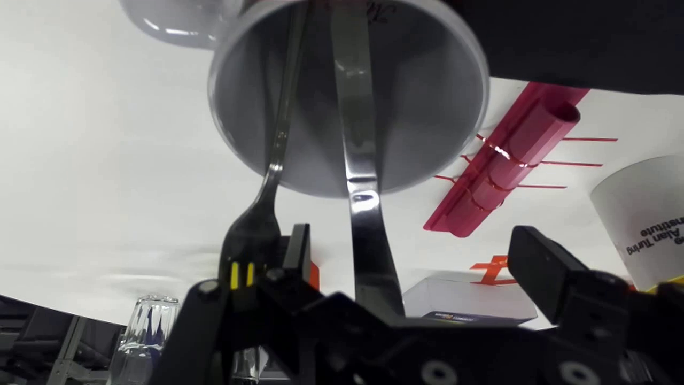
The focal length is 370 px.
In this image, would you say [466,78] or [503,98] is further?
[503,98]

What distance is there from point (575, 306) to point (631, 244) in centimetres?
27.0

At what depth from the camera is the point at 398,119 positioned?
0.500 ft

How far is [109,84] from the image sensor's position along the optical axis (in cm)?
22.8

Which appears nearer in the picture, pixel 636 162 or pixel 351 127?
pixel 351 127

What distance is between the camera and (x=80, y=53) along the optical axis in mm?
211

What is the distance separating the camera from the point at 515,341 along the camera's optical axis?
0.082 meters

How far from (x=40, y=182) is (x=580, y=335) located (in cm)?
37.9

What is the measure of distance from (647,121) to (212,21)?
1.016ft

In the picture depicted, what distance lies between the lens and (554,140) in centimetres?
24.1

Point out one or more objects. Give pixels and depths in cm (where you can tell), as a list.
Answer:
- silver knife (366, 224)
- fork (251, 236)
- mug (426, 106): 14.2 cm

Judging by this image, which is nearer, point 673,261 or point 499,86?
point 499,86

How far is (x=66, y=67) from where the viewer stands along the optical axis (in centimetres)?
21.8

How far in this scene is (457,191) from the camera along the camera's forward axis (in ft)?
1.075

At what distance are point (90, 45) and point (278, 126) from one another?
0.147m

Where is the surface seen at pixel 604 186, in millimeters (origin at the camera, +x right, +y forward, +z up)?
(239, 327, 5)

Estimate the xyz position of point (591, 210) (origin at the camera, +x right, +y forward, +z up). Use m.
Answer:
(0.259, 0.371, -0.019)

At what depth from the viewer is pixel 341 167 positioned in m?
0.148
